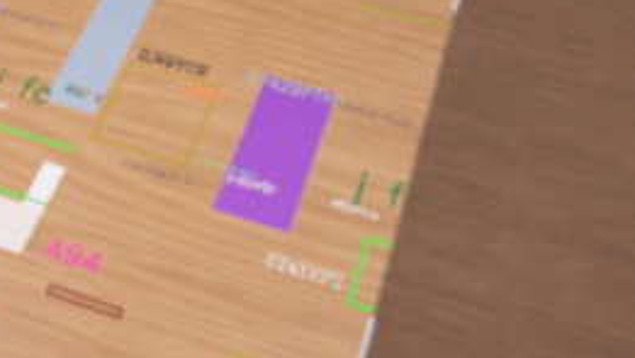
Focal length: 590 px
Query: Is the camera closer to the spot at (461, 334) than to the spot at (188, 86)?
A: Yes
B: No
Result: B
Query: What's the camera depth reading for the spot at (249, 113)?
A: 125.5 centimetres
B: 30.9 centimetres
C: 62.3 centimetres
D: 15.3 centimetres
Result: B
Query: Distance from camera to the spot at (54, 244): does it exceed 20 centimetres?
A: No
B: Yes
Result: B
